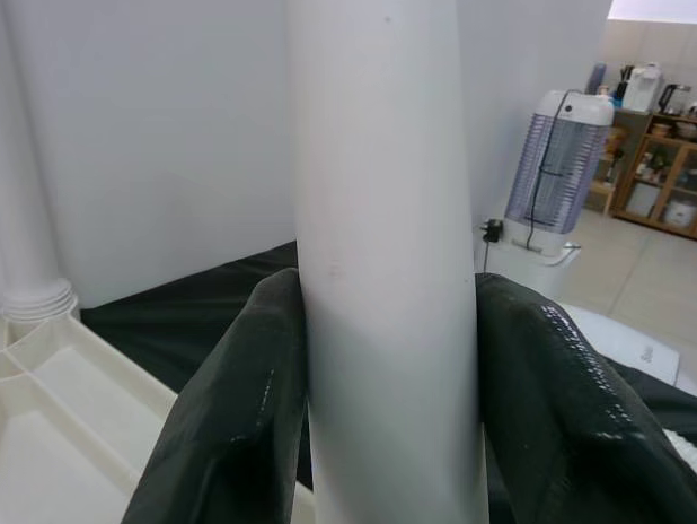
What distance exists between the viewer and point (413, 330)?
0.075 metres

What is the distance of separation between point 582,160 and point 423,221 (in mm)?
1366

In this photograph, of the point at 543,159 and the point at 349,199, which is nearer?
the point at 349,199

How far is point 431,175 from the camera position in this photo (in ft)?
0.253

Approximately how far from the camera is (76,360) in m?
0.366

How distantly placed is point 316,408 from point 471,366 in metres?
0.029

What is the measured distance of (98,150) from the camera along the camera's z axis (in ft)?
1.412

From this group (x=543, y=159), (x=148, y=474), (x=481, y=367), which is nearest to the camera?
(x=148, y=474)

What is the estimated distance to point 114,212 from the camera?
1.497ft

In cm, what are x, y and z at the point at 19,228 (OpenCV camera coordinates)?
(-28.0, -2.8, 38.7)

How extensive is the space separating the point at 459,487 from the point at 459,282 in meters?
0.035

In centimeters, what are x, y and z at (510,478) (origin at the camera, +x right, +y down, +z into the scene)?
(2.5, 3.4, 7.1)

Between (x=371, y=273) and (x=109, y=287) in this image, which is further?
(x=109, y=287)

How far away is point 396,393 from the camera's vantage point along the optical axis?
0.075 m

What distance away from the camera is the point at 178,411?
0.063 meters

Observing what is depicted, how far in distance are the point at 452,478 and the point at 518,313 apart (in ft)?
0.100

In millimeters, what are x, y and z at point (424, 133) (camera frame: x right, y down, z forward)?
(13, -21, 76)

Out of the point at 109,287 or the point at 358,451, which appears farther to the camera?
the point at 109,287

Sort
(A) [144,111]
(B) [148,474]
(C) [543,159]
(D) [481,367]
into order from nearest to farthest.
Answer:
(B) [148,474], (D) [481,367], (A) [144,111], (C) [543,159]

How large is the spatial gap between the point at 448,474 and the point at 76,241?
0.452 metres

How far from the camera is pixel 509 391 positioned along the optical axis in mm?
71

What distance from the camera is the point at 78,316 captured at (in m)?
0.438

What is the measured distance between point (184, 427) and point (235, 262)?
1.837 ft
